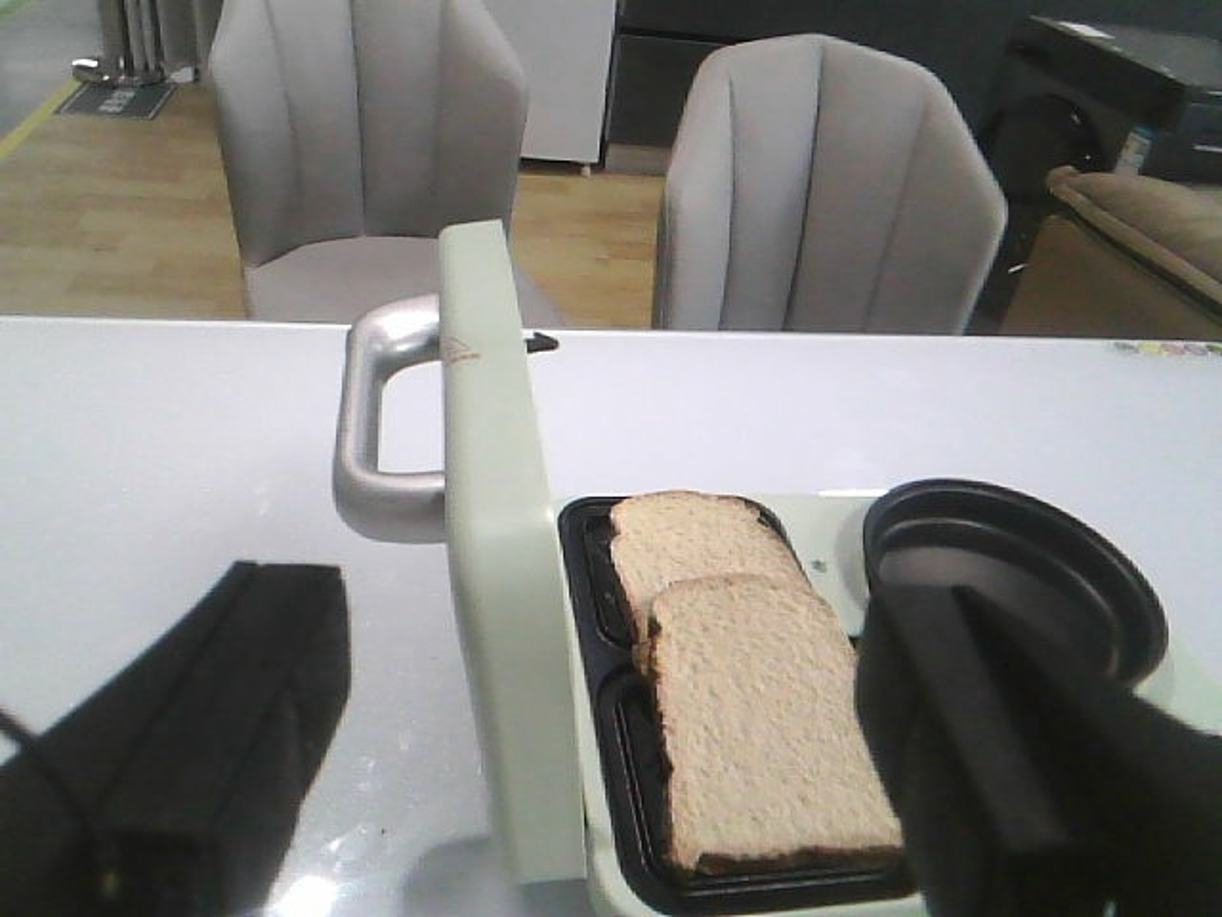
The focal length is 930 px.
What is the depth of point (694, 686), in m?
0.42
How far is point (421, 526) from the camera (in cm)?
29.9
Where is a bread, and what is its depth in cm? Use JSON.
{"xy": [774, 782], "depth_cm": 39.4}
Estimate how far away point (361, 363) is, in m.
0.36
